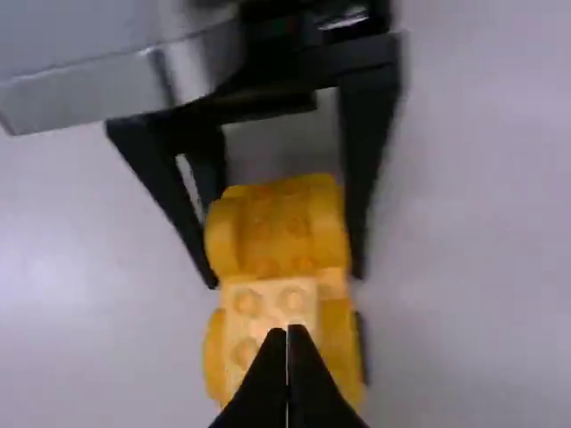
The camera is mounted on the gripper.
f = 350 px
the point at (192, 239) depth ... 146 mm
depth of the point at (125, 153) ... 128 mm
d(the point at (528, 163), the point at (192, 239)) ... 152 mm
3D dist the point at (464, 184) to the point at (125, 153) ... 144 mm
